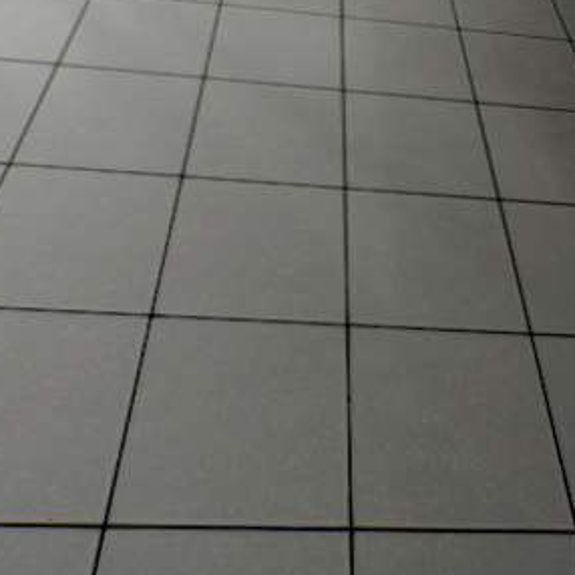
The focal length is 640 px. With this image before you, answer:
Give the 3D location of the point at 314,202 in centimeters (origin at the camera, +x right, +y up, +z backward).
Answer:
(9, 27, -195)

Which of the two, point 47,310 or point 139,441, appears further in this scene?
point 47,310

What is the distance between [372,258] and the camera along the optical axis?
72.3 inches

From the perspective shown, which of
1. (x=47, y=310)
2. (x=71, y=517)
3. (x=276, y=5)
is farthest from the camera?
(x=276, y=5)

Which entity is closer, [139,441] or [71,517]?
[71,517]

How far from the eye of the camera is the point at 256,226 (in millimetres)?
1886

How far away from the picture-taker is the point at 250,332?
66.2 inches

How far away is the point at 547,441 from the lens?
5.04ft

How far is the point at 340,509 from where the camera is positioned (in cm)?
144

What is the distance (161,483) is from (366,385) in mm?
512

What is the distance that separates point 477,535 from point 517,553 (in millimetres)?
90

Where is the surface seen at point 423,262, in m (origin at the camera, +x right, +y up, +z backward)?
(0.40, 0.08, -1.84)

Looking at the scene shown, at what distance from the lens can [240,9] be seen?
100 inches

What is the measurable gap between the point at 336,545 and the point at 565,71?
2034 mm

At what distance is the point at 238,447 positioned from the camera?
1.51m

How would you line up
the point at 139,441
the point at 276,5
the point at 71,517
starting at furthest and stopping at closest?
the point at 276,5 > the point at 139,441 > the point at 71,517

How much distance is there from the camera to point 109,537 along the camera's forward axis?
1.40 meters

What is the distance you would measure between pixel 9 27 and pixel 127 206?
1.02 metres

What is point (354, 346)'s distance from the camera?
1.67 meters

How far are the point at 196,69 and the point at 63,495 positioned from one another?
149 cm

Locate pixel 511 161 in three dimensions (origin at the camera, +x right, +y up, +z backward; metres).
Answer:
(0.78, 0.44, -2.10)

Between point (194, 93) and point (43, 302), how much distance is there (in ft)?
3.01

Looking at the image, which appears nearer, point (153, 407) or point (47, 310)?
point (153, 407)
